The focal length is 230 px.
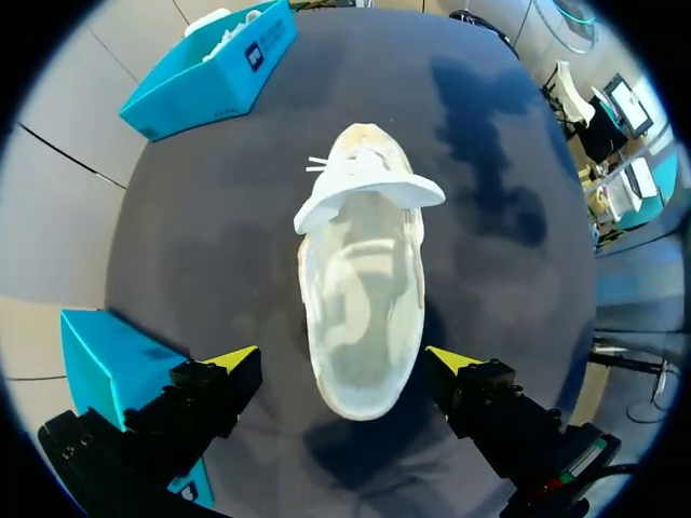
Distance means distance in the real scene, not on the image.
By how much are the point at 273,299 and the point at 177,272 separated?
0.170m

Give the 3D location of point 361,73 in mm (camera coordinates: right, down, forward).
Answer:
(31, -345, 307)

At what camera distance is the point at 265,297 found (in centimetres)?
25.7

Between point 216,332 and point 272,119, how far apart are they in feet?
1.089

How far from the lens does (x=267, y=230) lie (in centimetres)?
27.0

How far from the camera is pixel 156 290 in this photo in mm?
276

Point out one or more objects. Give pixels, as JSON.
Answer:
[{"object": "white shoe", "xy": [362, 292]}]

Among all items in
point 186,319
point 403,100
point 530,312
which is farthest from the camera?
point 403,100

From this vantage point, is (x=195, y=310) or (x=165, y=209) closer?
(x=195, y=310)

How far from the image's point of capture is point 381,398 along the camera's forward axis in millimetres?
133

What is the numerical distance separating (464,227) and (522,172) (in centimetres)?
16.0

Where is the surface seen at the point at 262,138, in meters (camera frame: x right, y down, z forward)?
(-0.124, -0.193, 0.297)

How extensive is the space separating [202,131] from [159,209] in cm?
17.0

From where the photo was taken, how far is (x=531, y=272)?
22.9 cm

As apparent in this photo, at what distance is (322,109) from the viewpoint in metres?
0.297

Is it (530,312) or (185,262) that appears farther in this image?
(185,262)

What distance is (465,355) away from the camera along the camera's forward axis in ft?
0.735

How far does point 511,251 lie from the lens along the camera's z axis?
23.6 cm
